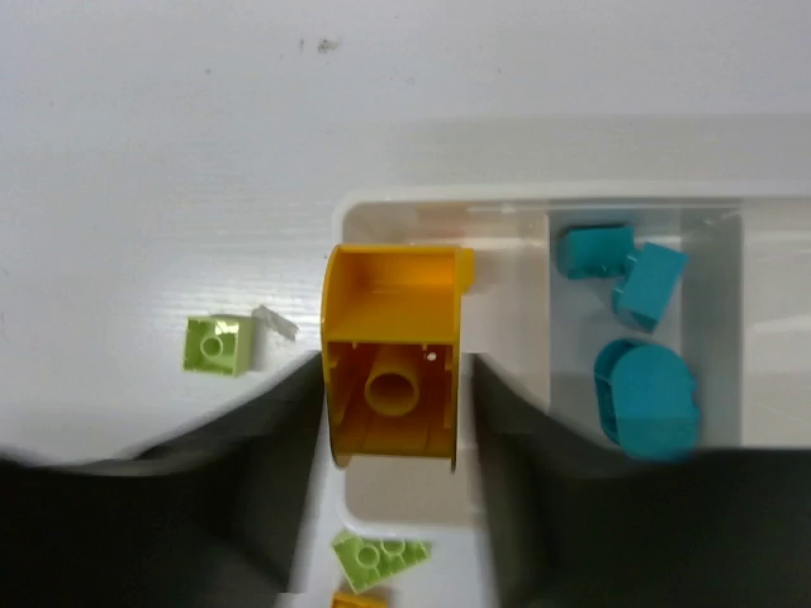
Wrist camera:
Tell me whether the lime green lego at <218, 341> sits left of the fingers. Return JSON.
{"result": true}

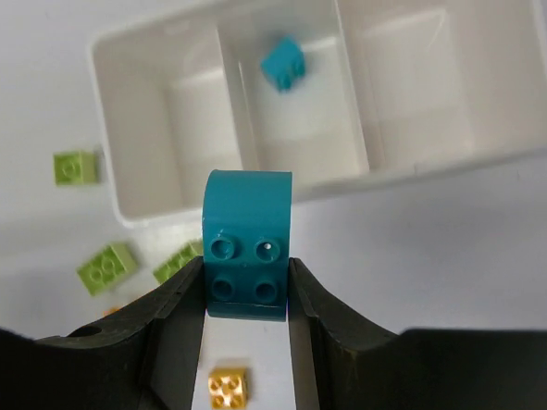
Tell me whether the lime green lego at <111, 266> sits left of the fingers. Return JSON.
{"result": true}

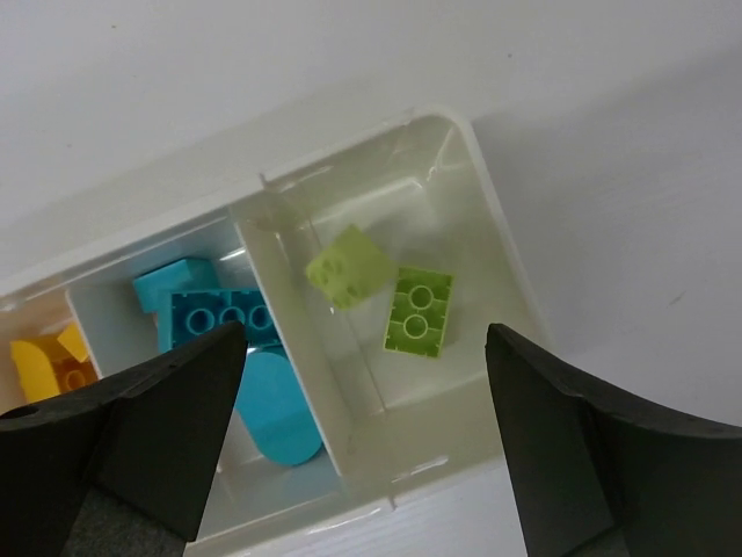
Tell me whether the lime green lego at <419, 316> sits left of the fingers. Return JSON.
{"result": false}

